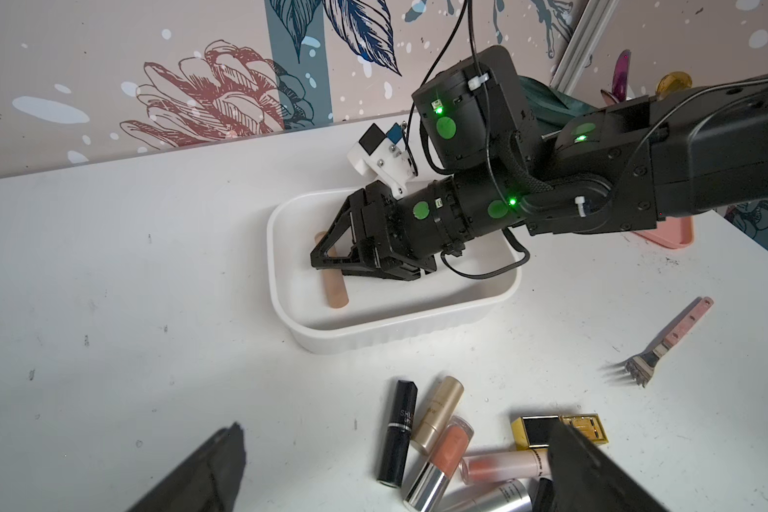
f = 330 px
Question: How far past the fingertips, in the pointing direction, is the white storage box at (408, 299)? [millimeters] Roughly is fine. Tell me briefly.
Answer: Around 245 mm forward.

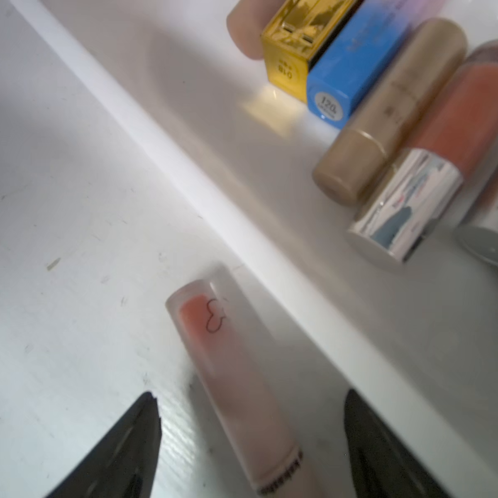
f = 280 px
Question: How far past the fingertips, in the pointing direction, is the gold tube at (347, 173)? [millimeters] Roughly is fine. Tell me briefly.
Answer: Around 35 mm forward.

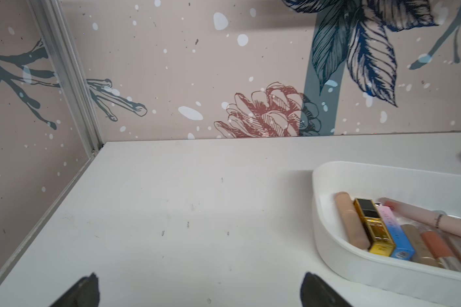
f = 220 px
Question: How far past the fingertips, in the pointing direction, is the storage box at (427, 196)? [millimeters] Roughly is fine. Tell me briefly.
Answer: Around 194 mm forward.

